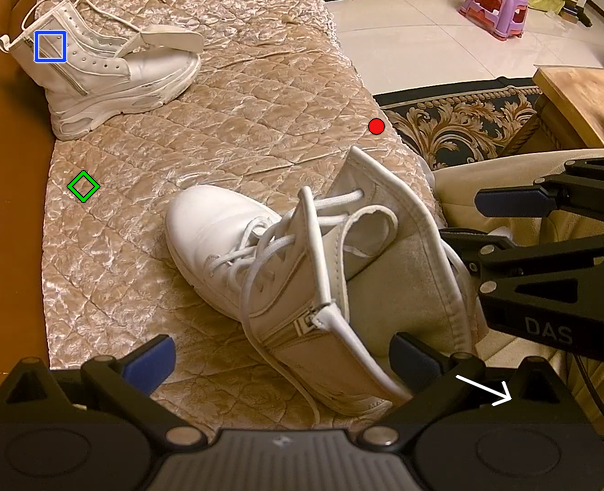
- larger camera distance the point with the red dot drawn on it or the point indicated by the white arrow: point with the red dot drawn on it
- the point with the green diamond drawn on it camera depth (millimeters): 396
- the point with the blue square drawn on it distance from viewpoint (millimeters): 294
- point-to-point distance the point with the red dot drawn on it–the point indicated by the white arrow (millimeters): 430
